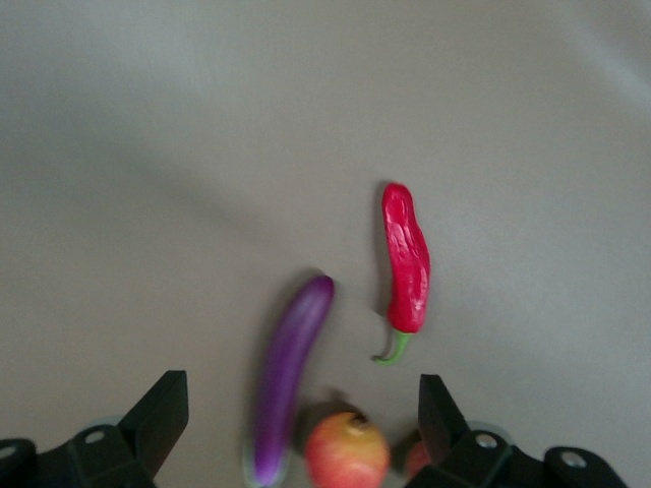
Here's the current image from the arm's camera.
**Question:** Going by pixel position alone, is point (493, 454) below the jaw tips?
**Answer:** yes

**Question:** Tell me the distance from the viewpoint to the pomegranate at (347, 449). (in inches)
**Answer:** 14.1

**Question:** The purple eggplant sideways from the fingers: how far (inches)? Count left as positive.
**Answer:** 0.6

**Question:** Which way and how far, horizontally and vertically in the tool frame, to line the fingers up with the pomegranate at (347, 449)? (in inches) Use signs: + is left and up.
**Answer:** -1.1, -5.4

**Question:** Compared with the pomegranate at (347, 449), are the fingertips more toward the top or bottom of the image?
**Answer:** top

